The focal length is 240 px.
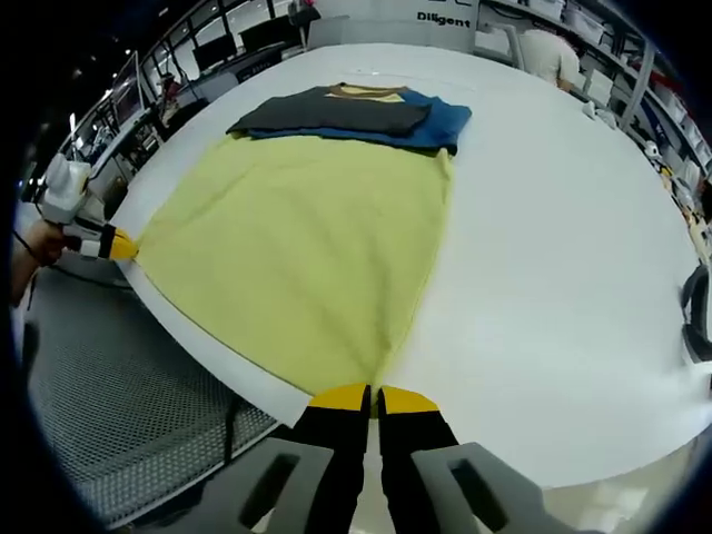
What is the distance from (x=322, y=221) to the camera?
19.1 cm

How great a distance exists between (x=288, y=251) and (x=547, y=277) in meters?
0.217

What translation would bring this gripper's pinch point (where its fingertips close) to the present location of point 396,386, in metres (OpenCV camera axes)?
(0.007, 0.012, 0.007)

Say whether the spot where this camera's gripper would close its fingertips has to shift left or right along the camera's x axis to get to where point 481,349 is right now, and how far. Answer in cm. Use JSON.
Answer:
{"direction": "right", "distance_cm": 6.4}

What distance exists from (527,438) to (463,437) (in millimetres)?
53

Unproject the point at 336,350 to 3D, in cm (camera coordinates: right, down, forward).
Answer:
(-2.0, 4.7, 14.6)

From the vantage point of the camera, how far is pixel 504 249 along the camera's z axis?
169mm

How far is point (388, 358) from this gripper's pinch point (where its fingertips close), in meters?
0.014

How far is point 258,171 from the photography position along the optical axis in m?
0.232

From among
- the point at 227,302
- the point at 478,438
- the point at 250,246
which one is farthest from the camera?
the point at 250,246

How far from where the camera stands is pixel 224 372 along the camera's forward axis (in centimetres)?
14.3

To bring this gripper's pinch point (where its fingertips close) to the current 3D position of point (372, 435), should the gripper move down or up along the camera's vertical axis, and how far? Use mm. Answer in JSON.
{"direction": "down", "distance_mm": 38}

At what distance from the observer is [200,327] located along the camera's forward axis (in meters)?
0.160

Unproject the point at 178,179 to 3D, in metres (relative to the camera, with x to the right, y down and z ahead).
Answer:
(-0.312, -0.162, 0.267)

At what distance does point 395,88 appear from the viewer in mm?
306

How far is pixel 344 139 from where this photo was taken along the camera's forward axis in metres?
0.243

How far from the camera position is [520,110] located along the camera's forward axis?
0.292 m

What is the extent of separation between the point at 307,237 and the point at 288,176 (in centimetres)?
9.0

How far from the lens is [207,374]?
0.148 metres

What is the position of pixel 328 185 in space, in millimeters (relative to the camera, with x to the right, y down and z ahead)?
(-37, -88, 209)

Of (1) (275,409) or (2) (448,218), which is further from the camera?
(2) (448,218)

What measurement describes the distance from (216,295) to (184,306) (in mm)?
44

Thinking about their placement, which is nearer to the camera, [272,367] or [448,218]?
[272,367]

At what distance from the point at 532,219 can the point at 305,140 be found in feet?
0.891

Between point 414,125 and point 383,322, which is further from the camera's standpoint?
point 414,125

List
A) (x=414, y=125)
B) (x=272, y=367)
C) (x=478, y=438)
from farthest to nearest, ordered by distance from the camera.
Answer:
(x=414, y=125) > (x=272, y=367) > (x=478, y=438)

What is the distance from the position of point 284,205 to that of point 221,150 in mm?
206
